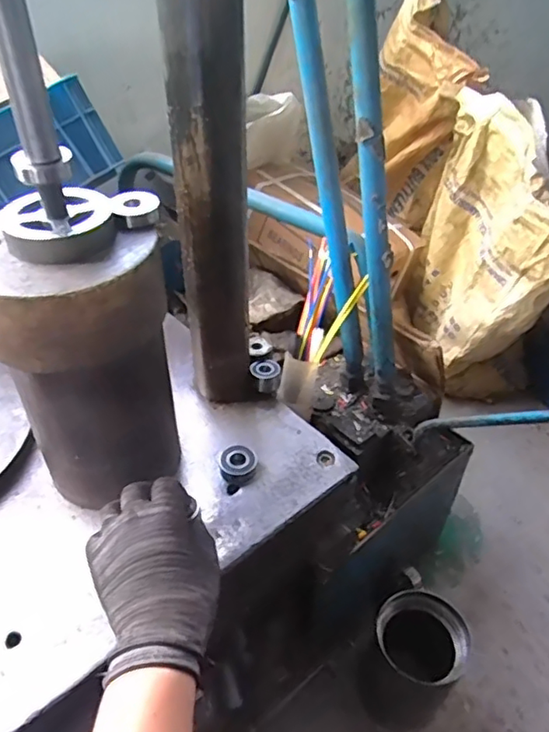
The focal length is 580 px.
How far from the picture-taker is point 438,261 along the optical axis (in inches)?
47.11

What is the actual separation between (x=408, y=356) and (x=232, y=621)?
1.514 ft

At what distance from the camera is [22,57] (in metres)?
0.353

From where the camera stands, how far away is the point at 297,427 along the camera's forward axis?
640 millimetres

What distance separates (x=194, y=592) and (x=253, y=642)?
46.2 centimetres

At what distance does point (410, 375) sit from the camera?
859 millimetres

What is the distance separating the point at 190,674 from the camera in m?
0.392

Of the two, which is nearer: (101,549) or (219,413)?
(101,549)

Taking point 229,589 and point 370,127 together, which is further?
point 229,589

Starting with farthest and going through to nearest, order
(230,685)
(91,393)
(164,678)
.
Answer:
(230,685) → (91,393) → (164,678)

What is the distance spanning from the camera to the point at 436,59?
40.44 inches

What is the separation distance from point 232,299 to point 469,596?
2.283 feet

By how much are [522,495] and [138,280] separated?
3.286 feet

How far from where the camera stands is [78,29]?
1006 mm

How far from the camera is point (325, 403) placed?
2.576 ft

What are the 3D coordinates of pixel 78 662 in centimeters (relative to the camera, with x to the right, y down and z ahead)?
(-15.3, 23.2, 44.8)

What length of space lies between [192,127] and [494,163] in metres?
0.743

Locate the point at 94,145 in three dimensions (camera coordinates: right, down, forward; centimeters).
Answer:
(-22.8, -27.8, 73.3)

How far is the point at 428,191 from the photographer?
4.188ft

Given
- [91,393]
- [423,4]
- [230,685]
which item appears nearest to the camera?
[91,393]

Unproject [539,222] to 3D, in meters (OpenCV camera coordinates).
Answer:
(0.406, -0.221, 0.898)

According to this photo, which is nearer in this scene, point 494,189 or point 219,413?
point 219,413

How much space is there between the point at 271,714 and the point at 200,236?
0.679 metres
